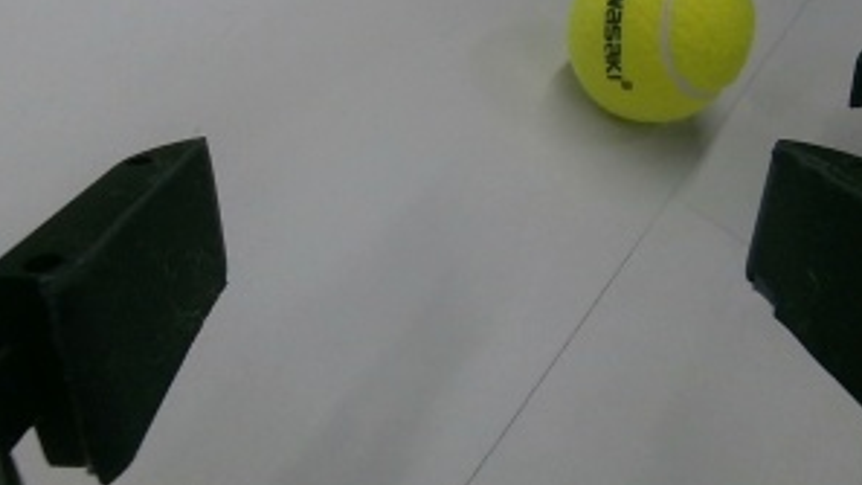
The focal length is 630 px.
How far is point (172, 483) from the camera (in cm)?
15.1
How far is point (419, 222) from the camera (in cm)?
20.8
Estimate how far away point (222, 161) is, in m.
0.206
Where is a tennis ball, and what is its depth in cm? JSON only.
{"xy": [663, 10], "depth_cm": 20.7}
